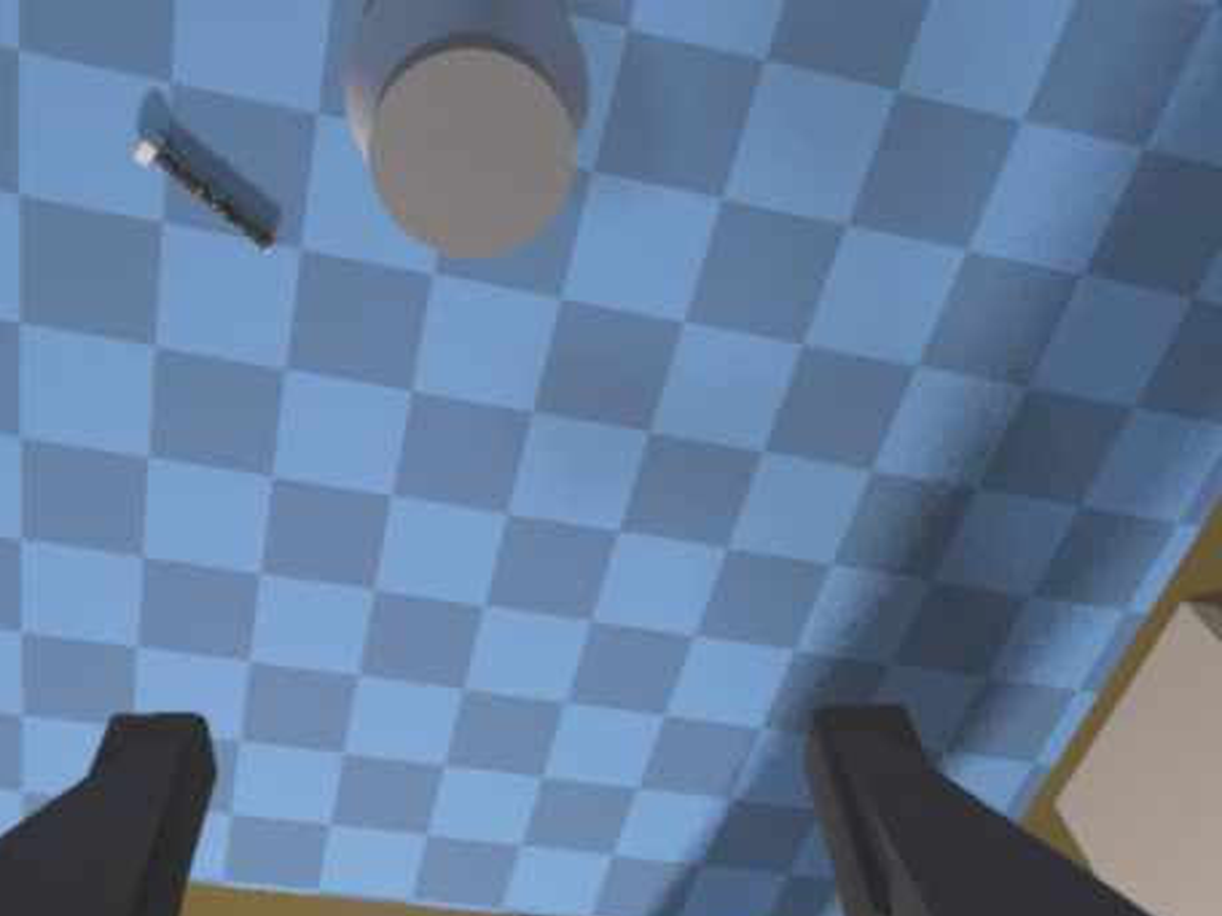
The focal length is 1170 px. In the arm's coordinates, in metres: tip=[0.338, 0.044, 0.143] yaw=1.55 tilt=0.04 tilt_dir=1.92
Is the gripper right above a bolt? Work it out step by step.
Bolt: pixel (200, 189)
Where the gripper would land: (472, 148)
Error right in the picture ~ -0.067 m
Error up in the picture ~ -0.007 m
Picture right, in the arm's axes = (cos(yaw), sin(yaw)) = (cos(1.55), sin(1.55)) = (0.021, 1.000)
Picture up, in the arm's axes = (-sin(yaw), cos(yaw)) = (-1.000, 0.021)
Move = error right * picture right + error up * picture up = -0.067 * (0.021, 1.000) + (-0.007) * (-1.000, 0.021) = (0.006, -0.067) m
Goal = tip + move = (0.338, 0.044) + (0.006, -0.067) = (0.344, -0.023) m
Length of the move = sqrt(0.006**2 + (-0.067)**2) = 0.067 m
Lined up (within 0.02 m)? 0.067 >= 0.02, so no
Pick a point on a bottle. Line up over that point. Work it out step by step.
Bottle: pixel (468, 116)
Where the gripper would land: (472, 148)
Error right in the picture ~ -0.002 m
Error up in the picture ~ 0.037 m
Picture right, in the arm's axes = (cos(yaw), sin(yaw)) = (cos(1.55), sin(1.55)) = (0.021, 1.000)
Picture up, in the arm's axes = (-sin(yaw), cos(yaw)) = (-1.000, 0.021)
Move = error right * picture right + error up * picture up = -0.002 * (0.021, 1.000) + 0.037 * (-1.000, 0.021) = (-0.037, -0.001) m
Goal = tip + move = (0.338, 0.044) + (-0.037, -0.001) = (0.301, 0.043) m
Length of the move = sqrt((-0.037)**2 + (-0.001)**2) = 0.037 m
Lined up to begin with (within 0.02 m)? 0.037 >= 0.02, so no
